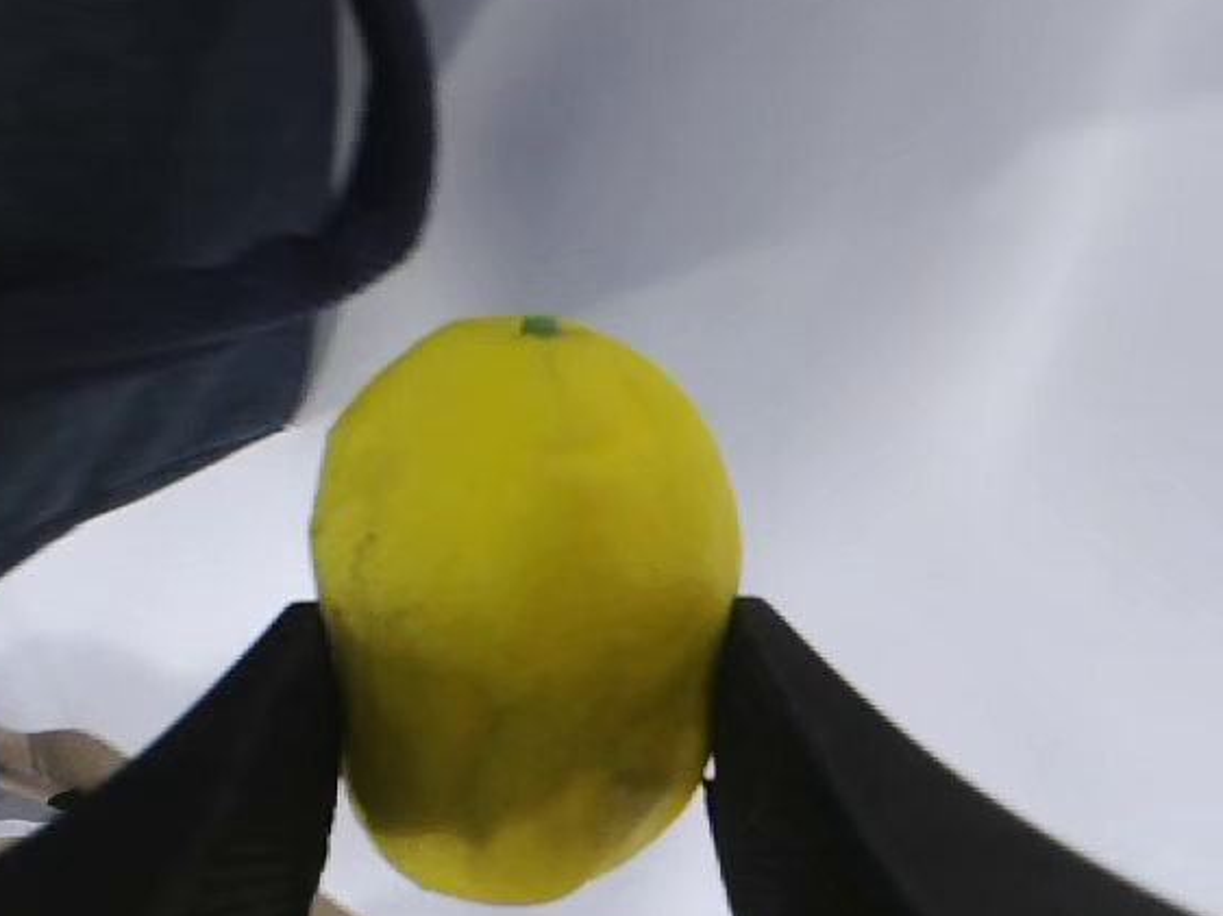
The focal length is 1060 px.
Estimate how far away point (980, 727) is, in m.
0.212
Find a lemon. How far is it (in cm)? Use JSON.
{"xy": [529, 523], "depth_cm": 10.3}
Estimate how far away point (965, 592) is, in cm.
20.8
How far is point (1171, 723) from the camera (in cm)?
19.4
